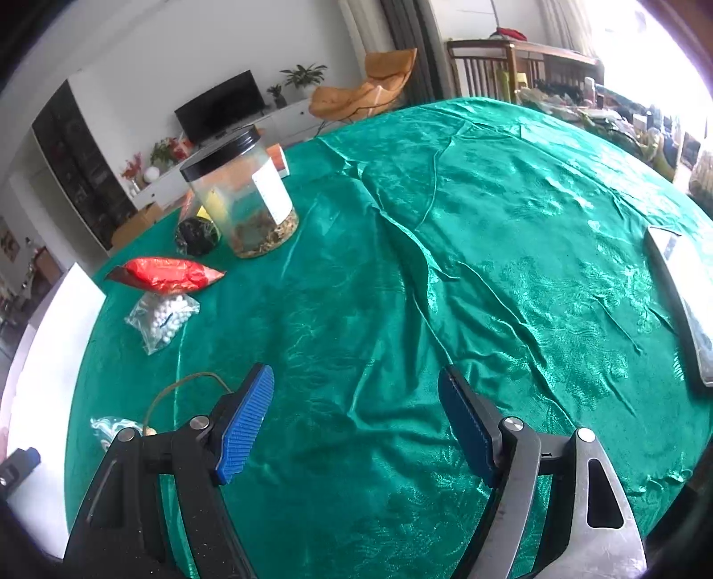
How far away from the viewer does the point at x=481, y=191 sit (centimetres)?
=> Roughly 24.1 cm.
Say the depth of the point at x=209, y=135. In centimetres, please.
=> Around 220.1 cm.
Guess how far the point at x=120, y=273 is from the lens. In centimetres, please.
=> 15.7 cm, roughly.
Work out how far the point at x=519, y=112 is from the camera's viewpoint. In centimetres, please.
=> That's 39.3 cm.
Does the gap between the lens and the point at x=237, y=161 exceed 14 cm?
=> yes
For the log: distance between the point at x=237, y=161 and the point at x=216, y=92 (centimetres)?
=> Best guess: 284.3 cm.
